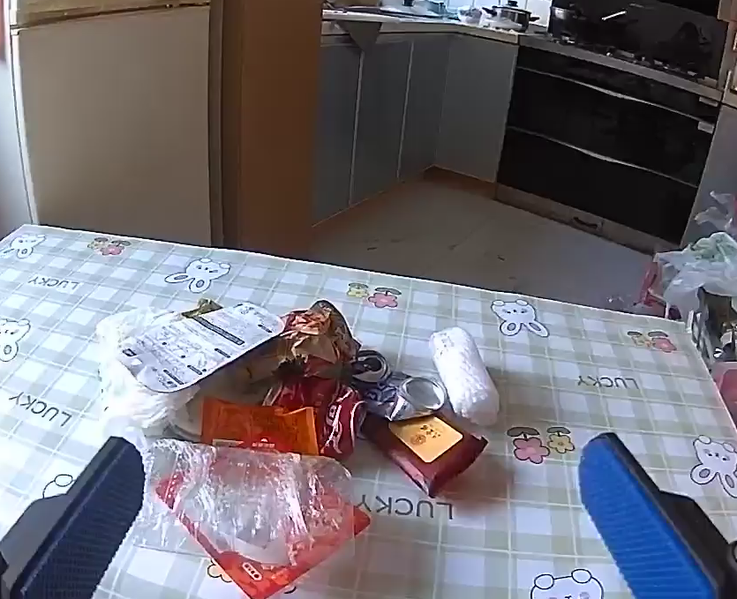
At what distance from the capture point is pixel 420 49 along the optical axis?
2055 millimetres

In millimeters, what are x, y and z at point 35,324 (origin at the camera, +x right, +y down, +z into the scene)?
(-465, 36, 658)

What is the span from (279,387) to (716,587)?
0.495 meters

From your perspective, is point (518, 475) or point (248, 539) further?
point (518, 475)

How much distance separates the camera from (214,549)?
1.239 feet

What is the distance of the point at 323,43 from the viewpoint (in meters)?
1.532

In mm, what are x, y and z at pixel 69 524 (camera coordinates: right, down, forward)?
(-54, 41, 81)

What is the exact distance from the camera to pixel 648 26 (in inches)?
82.46

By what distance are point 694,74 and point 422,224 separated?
1495 mm

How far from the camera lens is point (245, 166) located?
1.342m

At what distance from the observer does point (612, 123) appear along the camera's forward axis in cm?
206.8

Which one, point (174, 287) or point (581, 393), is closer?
point (581, 393)

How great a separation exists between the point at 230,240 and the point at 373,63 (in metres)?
0.867

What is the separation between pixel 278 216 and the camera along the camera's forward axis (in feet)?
5.025

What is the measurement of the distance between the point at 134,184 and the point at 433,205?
1.511 metres

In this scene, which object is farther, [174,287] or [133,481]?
[174,287]

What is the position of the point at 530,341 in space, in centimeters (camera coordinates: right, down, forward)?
(22.7, 5.9, 73.6)

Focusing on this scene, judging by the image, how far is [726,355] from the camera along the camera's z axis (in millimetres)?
1276

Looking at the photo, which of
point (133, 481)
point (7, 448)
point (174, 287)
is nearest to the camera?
point (133, 481)

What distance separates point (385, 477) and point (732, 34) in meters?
2.611

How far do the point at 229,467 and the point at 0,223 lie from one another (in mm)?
1133

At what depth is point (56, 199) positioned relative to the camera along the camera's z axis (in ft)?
3.146

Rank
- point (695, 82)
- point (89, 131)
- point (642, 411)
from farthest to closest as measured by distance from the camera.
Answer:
point (695, 82)
point (89, 131)
point (642, 411)
